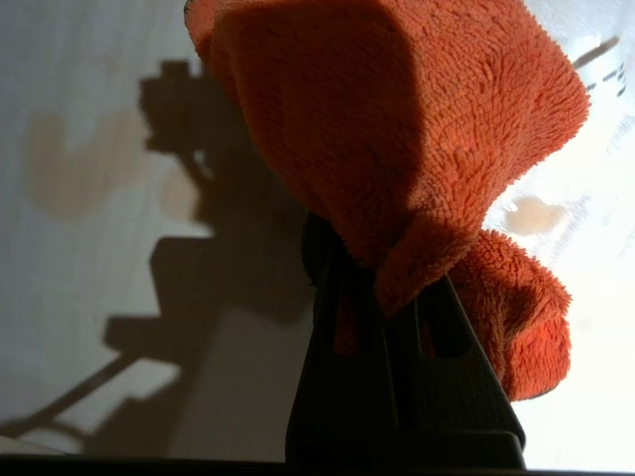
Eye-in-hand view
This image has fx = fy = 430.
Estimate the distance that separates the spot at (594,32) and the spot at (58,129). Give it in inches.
Looks like 7.3 in.
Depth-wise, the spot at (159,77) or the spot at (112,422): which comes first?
That's the spot at (159,77).
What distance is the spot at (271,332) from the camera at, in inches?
That's 6.8 in.
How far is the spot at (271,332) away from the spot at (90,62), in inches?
roughly 4.6 in
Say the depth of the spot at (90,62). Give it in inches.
6.0 in or so.
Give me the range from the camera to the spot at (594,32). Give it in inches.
Around 5.4 in.
